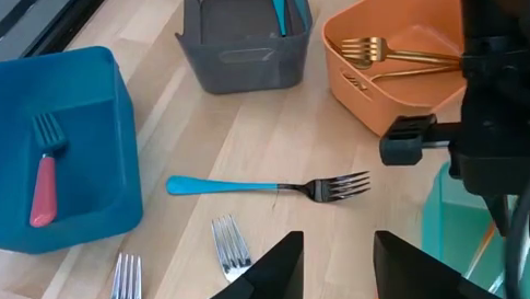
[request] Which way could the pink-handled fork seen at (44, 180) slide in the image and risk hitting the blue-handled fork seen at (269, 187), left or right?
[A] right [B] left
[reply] [A] right
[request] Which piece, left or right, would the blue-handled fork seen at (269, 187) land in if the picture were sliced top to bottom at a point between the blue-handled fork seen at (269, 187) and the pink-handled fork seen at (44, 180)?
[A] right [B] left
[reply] [A] right
